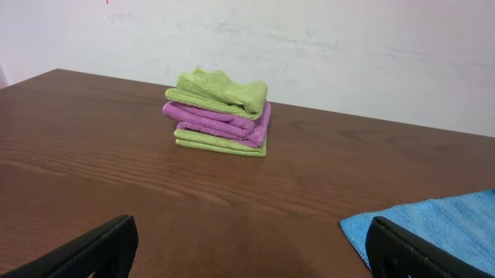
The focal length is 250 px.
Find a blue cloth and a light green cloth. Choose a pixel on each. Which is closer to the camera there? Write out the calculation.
Blue cloth: pixel (452, 220), depth ≈ 34.7 cm
Light green cloth: pixel (206, 91), depth ≈ 38.9 cm
Comparison: 34.7 < 38.9
Closer to the camera: blue cloth
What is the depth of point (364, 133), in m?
0.544
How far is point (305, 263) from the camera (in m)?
0.268
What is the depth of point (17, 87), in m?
0.542
